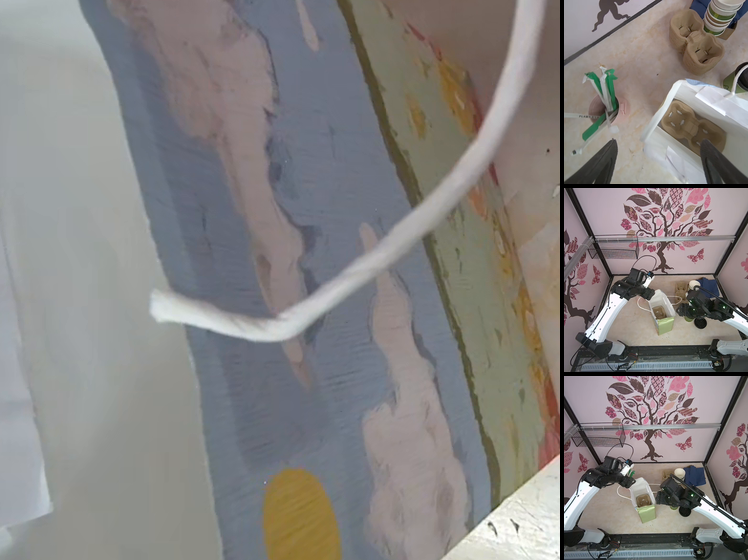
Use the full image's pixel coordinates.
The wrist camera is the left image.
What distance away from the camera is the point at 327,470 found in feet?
0.482

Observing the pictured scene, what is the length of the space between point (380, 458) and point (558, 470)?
21.0 centimetres

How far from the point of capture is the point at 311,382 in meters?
0.151

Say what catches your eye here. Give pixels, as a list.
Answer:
- bag (312,227)

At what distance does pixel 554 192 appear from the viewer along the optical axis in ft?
1.092

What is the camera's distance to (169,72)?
149 mm

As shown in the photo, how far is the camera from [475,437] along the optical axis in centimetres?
22.1

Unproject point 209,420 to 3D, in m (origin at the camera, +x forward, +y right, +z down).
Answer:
(0.123, -0.012, 0.025)

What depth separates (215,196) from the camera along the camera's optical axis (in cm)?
14.7

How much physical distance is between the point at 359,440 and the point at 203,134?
0.077 m

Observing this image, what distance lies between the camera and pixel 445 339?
22.0 cm

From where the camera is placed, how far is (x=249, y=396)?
13.4 centimetres

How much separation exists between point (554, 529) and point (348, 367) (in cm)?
23.7

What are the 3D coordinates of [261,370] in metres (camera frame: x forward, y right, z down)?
(0.138, -0.003, 0.018)

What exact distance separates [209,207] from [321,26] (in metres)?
0.092
